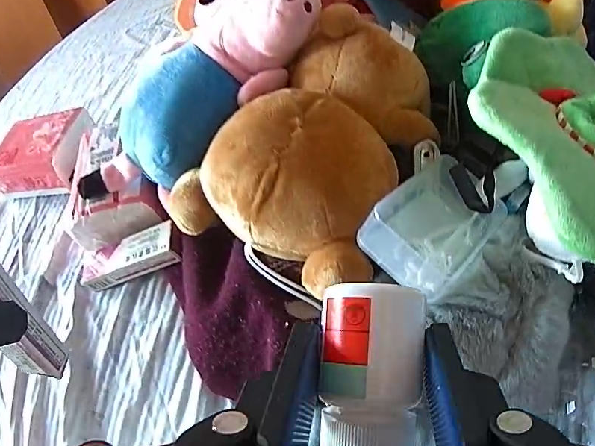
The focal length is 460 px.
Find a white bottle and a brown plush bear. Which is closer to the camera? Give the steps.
White bottle: at (373, 325), depth ≈ 10.9 cm
Brown plush bear: at (352, 59), depth ≈ 29.3 cm
Compare the depths: 10.9 < 29.3
Closer: white bottle
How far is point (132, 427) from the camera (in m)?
0.28
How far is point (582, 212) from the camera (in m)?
0.21
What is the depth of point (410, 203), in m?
0.26
